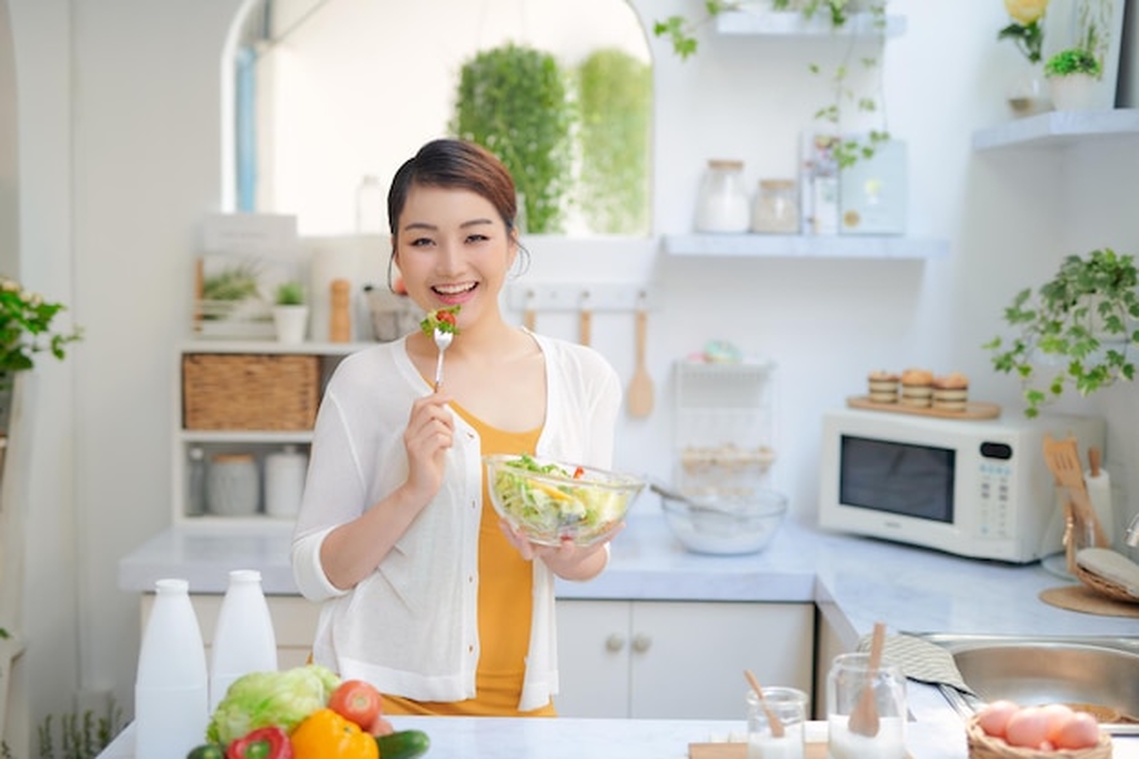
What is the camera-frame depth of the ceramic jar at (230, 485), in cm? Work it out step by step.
Edge pixels: (234, 454), (234, 516)
True size across the line of sight ≈ 15.0 cm
Apparent size = 516 − 454 = 62 px
Focal length ≈ 1400 px
Distance = focal length × true size / apparent size = 1400 × 15.0 / 62 = 338.7 cm
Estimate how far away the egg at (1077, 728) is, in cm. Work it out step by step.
Edge pixels: (1052, 739), (1100, 739)
True size across the line of sight ≈ 5.3 cm
Apparent size = 1100 − 1052 = 48 px
Distance = focal length × true size / apparent size = 1400 × 5.3 / 48 = 154.6 cm
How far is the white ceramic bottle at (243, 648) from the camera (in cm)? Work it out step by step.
Edge pixels: (256, 570), (211, 711)
True size across the line of sight ≈ 17.0 cm
Apparent size = √((256 − 211)² + (711 − 570)²) = 148 px
Distance = focal length × true size / apparent size = 1400 × 17.0 / 148 = 160.8 cm
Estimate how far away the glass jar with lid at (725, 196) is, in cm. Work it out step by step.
Edge pixels: (722, 159), (722, 233)
True size across the line of sight ≈ 17.7 cm
Apparent size = 233 − 159 = 74 px
Distance = focal length × true size / apparent size = 1400 × 17.7 / 74 = 334.9 cm
